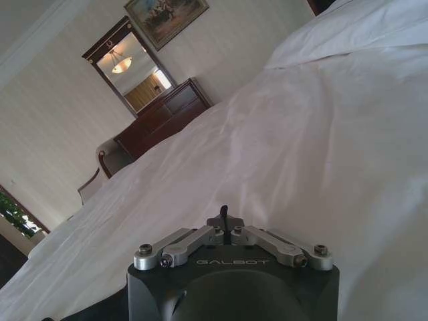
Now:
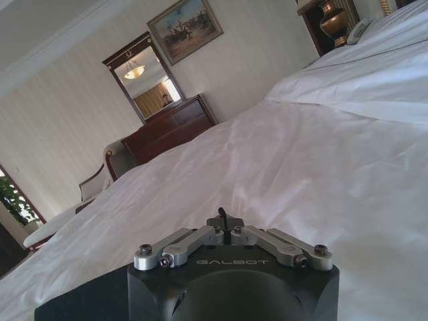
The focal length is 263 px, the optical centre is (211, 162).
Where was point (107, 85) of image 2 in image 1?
[91, 82]
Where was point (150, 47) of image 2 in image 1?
[131, 34]
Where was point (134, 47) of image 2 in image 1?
[114, 36]
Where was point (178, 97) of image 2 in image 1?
[169, 85]
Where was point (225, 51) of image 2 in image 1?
[213, 27]
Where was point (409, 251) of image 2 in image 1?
out of view
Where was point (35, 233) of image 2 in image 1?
[39, 243]
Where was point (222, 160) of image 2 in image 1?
[219, 148]
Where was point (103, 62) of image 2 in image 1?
[83, 56]
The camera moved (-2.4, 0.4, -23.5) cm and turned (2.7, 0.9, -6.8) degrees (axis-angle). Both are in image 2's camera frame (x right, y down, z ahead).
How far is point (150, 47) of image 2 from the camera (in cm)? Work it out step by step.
In image 1: (131, 34)
Lens distortion: small
With the camera's turn undone = (131, 34) rotated by (-2.7, -0.9, 6.8) degrees = (143, 40)
Parallax in x = 143 − 150 = -7 px, too small to triangulate
Depth by eye ≈ 343.3 cm
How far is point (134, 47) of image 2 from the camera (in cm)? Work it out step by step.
In image 1: (114, 36)
Lens distortion: small
With the camera's turn undone = (114, 36) rotated by (-2.7, -0.9, 6.8) degrees = (126, 40)
Parallax in x = 126 − 134 = -8 px, too small to triangulate
Depth by eye ≈ 342.3 cm
